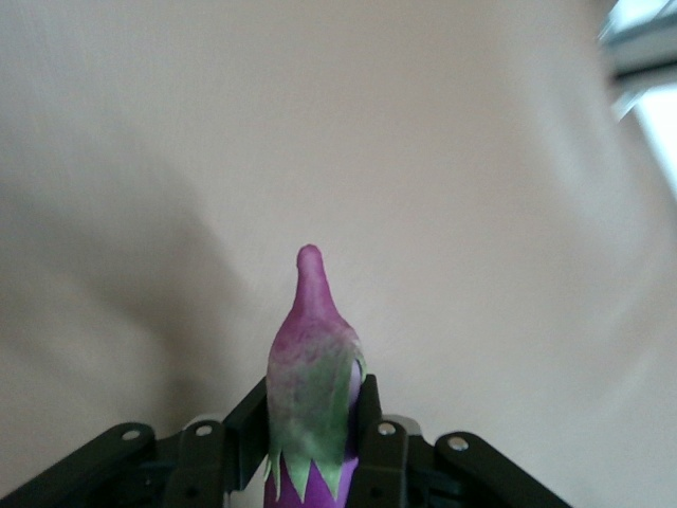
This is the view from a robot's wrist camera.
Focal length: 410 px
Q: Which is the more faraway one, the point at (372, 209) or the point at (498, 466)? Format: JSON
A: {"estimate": "point at (372, 209)"}
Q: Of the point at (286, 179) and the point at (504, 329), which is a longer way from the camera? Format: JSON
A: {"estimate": "point at (504, 329)"}
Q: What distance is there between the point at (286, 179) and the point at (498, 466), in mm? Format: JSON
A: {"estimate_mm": 168}
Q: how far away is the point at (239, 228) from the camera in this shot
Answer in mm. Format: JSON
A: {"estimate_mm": 215}
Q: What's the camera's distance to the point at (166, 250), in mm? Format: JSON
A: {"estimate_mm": 202}
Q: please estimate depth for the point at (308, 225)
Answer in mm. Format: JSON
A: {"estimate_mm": 231}
